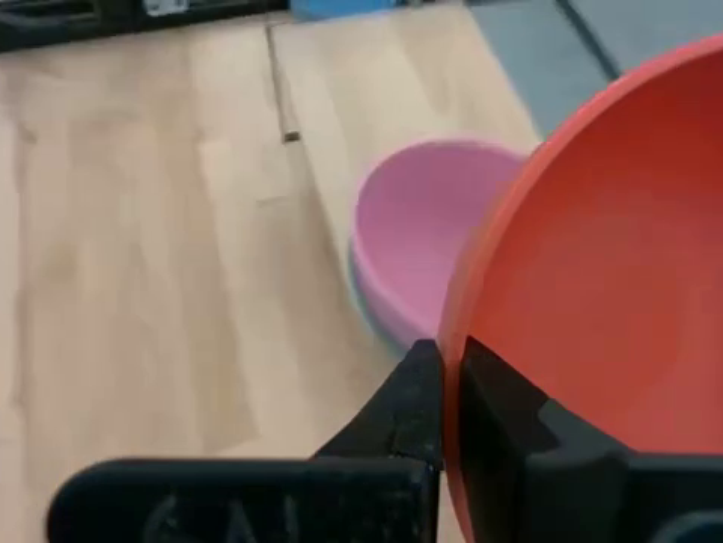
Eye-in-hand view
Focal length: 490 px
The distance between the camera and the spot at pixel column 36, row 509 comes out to 411 mm.
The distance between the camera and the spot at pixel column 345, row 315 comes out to 488 mm.
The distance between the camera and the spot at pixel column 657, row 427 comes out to 145 mm.
